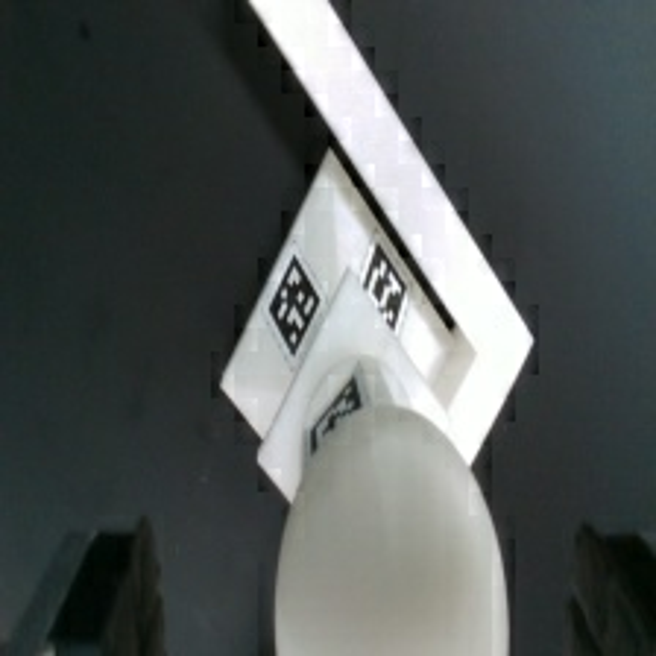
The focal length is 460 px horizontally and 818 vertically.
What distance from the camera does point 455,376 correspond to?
0.227 m

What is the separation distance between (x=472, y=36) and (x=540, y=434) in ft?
0.425

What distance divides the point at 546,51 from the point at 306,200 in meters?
0.127

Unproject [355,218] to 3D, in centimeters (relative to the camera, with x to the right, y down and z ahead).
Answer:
(1.1, -2.8, 21.8)

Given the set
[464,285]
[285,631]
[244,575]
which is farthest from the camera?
[244,575]

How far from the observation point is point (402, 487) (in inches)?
4.51

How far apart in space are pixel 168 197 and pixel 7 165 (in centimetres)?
7.2

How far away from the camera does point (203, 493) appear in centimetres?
24.8

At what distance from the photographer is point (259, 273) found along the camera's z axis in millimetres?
233

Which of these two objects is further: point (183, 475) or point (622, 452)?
point (622, 452)

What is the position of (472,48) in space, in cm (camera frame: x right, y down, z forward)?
(6.9, -7.6, 22.8)

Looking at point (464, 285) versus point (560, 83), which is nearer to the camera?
point (464, 285)

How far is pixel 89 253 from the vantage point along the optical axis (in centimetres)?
22.4

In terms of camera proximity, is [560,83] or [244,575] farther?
[244,575]

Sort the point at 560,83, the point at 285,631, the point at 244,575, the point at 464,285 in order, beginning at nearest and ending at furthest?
the point at 285,631 → the point at 464,285 → the point at 560,83 → the point at 244,575

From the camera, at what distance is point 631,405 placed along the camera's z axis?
0.872ft

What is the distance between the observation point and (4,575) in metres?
0.243

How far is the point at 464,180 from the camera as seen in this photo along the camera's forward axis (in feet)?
0.777

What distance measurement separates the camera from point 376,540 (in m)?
0.115

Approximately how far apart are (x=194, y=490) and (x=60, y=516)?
0.226 feet

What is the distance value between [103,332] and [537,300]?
0.225 metres

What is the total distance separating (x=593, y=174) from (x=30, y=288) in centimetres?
28.4

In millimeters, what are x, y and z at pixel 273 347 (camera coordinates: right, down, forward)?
(-28, 7, 220)
